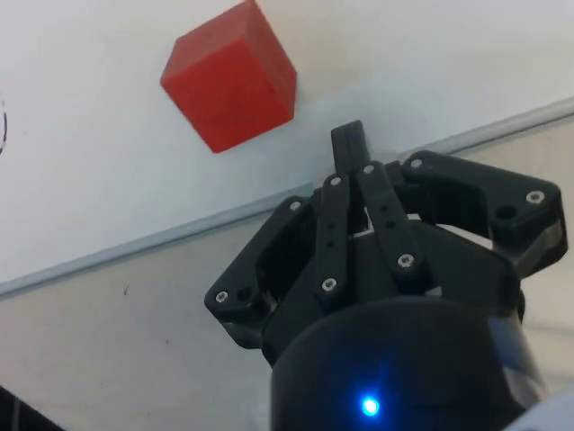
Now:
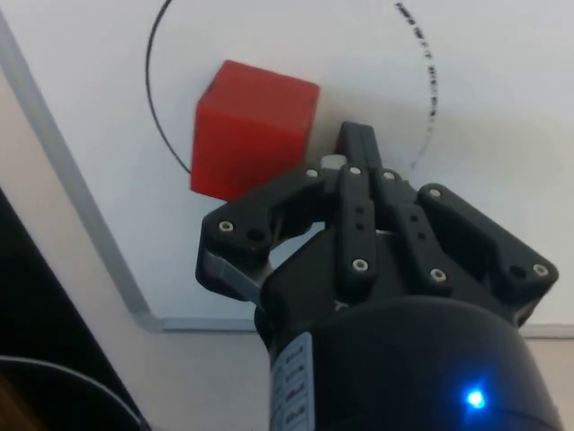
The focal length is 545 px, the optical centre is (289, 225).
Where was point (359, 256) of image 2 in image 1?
moved
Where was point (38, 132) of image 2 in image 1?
out of view
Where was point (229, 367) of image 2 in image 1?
[38, 330]
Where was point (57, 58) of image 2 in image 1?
out of view
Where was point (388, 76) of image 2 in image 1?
out of view
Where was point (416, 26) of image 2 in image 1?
out of view
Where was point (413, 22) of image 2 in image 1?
out of view
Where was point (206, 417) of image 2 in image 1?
[59, 382]
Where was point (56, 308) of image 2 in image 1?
out of view
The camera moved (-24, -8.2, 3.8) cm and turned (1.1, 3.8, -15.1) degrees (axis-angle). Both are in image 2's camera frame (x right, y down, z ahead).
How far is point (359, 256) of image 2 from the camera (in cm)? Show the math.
Match in image 1: it moved, so can't triangulate
Depth by eye ≈ 14.6 cm
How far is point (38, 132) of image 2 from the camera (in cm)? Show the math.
Match in image 1: out of view, so can't triangulate
Depth by eye ≈ 33.0 cm
